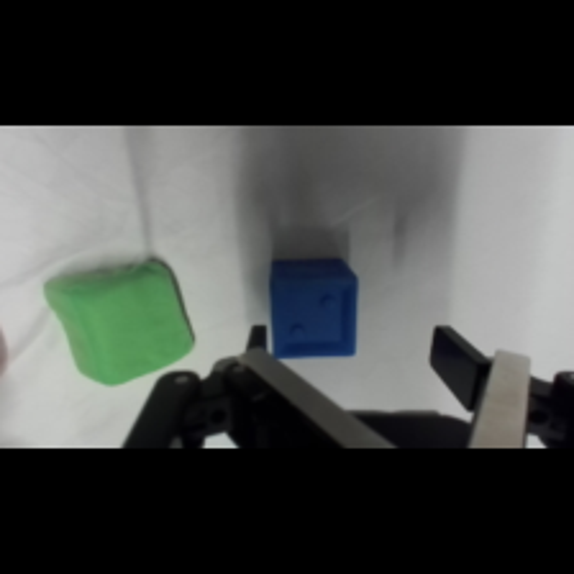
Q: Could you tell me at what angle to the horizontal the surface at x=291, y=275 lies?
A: Roughly 86 degrees.
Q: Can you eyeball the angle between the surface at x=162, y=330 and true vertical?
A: Roughly 49 degrees.
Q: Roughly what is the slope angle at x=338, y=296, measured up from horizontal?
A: Roughly 1 degree.
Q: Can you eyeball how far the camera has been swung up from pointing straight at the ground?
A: Roughly 15 degrees.
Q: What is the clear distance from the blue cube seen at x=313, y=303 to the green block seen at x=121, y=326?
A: Roughly 69mm.
